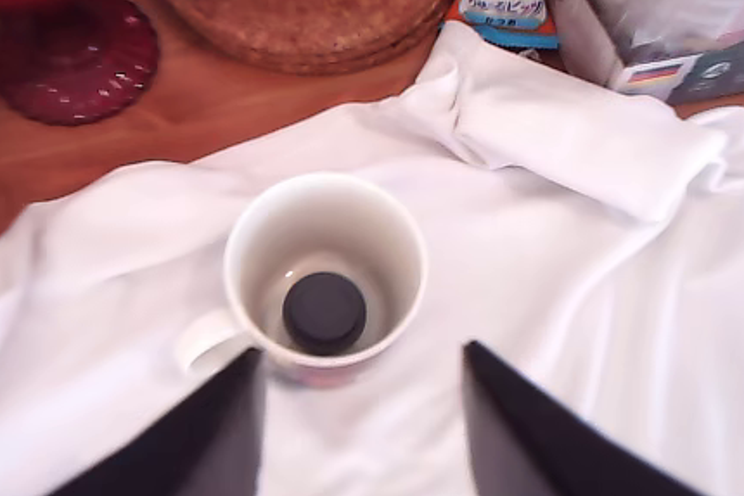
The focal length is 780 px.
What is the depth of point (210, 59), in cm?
45.5
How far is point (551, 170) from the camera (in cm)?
39.6
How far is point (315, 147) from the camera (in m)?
0.420
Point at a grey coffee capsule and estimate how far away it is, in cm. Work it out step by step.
Position in the image: (324, 310)
Opposite edges: (282, 313), (365, 313)
Span in pixels = 365 - 282 = 83 px
Actual span: about 3.7 cm
Depth = focal length * actual span / span in pixels = 780 * 3.7 / 83 = 34.8 cm
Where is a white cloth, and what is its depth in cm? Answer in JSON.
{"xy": [601, 294], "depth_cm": 39.2}
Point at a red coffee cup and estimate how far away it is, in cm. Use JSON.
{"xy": [324, 273], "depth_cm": 36.6}
